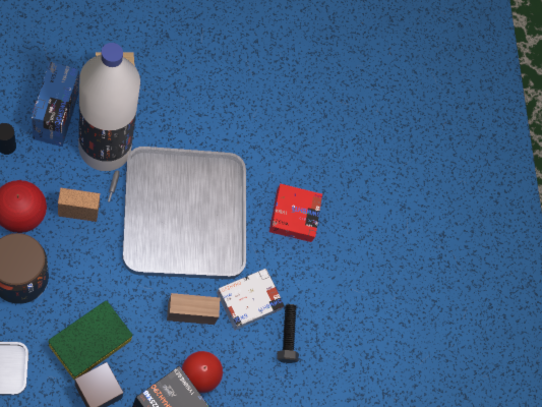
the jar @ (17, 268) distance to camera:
4 feet
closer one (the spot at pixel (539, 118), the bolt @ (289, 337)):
the bolt @ (289, 337)
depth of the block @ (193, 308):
5 feet
